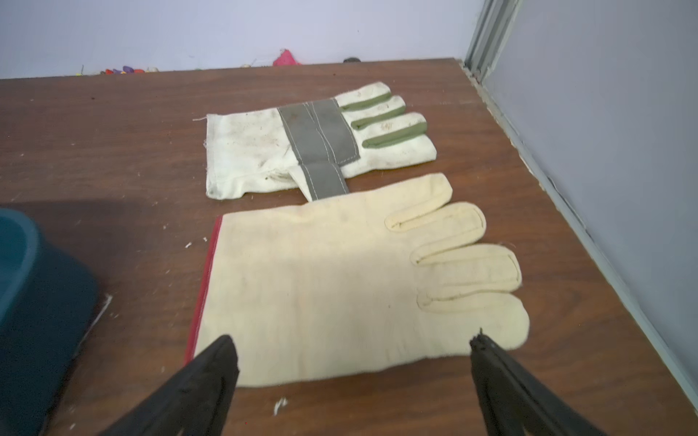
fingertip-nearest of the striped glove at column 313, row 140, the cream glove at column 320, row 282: the cream glove
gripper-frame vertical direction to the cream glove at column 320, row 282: down
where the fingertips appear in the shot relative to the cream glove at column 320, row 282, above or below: below
